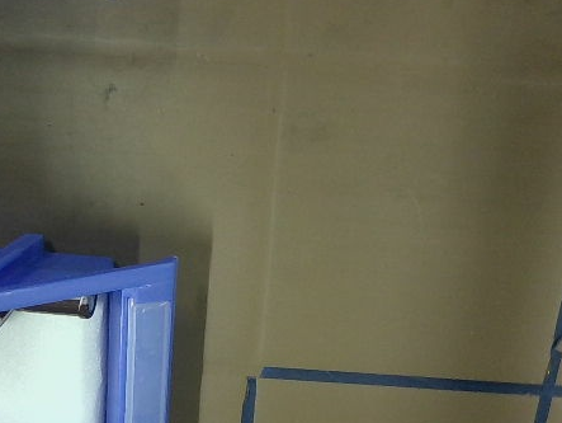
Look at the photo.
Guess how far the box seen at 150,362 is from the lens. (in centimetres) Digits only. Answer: 37.7
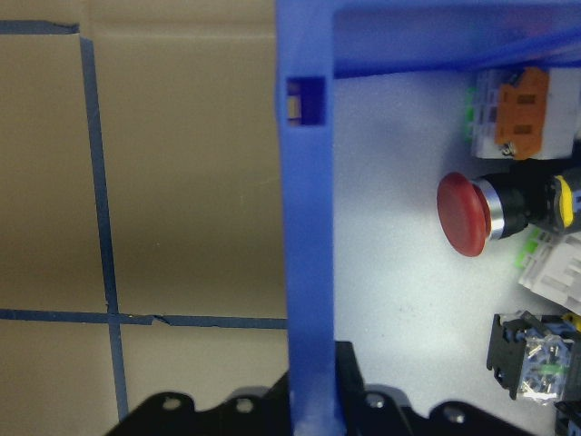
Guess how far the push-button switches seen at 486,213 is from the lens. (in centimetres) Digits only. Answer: 22.9
